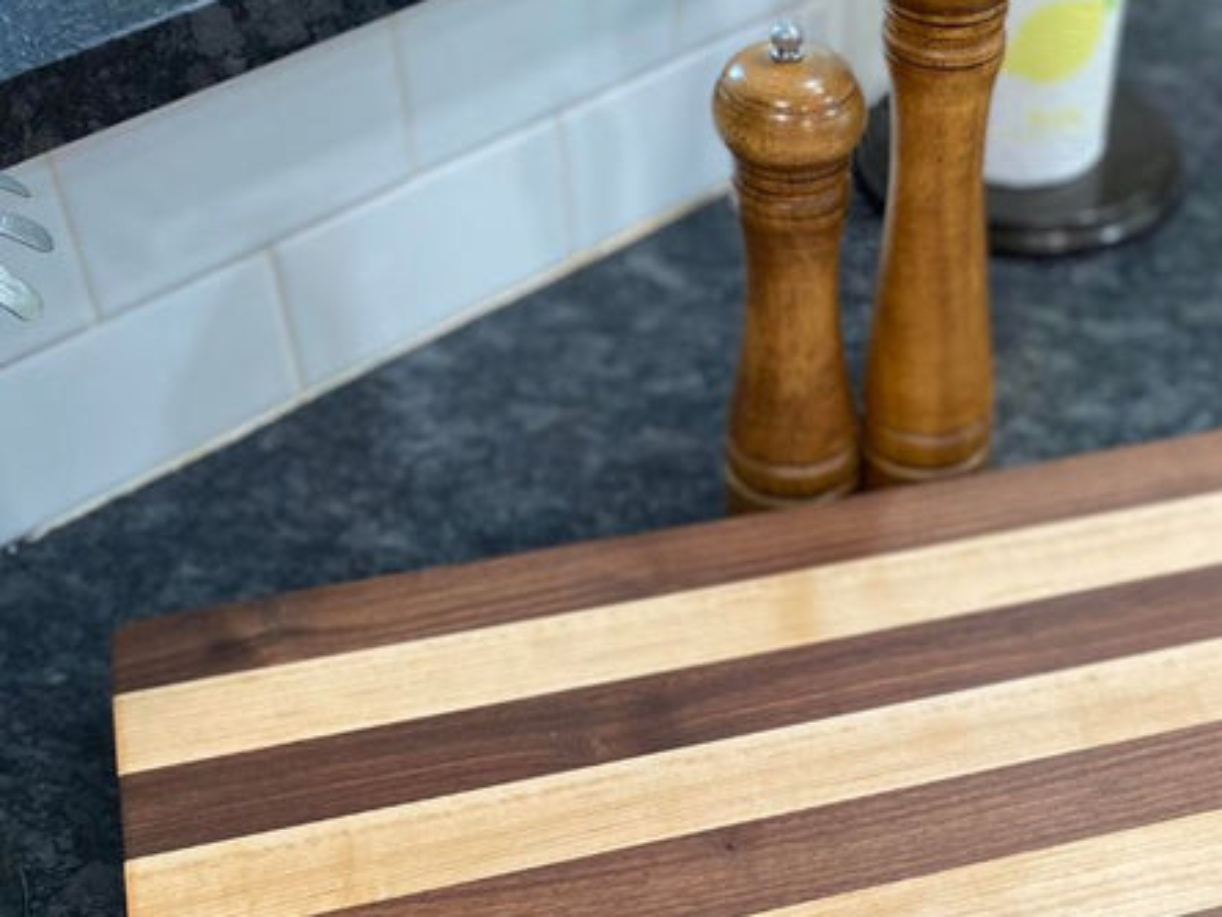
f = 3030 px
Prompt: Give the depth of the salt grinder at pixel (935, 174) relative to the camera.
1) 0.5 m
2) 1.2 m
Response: 2) 1.2 m

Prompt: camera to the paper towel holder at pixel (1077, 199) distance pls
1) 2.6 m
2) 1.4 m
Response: 2) 1.4 m

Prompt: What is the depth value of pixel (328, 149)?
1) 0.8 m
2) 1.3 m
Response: 2) 1.3 m

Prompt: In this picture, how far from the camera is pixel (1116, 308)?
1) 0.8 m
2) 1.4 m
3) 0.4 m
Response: 2) 1.4 m

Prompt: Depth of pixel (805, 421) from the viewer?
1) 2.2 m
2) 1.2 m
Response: 2) 1.2 m

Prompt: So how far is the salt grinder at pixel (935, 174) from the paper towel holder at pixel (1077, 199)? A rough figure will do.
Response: 0.3 m.

